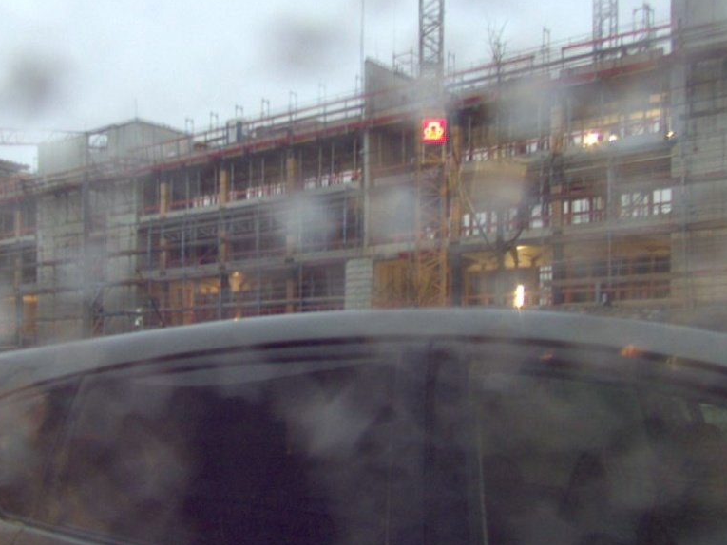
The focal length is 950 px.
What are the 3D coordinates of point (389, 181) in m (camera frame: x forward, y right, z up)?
(53.84, 1.19, 4.83)

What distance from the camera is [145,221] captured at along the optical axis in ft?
211

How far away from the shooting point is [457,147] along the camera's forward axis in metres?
11.2

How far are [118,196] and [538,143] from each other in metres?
58.7

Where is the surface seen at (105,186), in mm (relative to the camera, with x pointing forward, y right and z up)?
(65766, -18255, 6045)

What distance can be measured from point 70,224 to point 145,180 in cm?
825

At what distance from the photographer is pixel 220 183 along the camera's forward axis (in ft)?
199

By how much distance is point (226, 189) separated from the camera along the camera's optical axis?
60.7 m

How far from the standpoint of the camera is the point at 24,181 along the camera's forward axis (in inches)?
2804

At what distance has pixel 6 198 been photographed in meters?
73.1

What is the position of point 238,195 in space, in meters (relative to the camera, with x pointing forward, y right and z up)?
(59.90, -7.97, 4.76)

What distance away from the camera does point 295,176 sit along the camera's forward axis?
57.9m

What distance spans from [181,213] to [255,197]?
6858 millimetres

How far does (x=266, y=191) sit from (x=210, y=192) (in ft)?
38.5

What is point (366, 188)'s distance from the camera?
5463 cm

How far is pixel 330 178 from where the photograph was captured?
56179mm
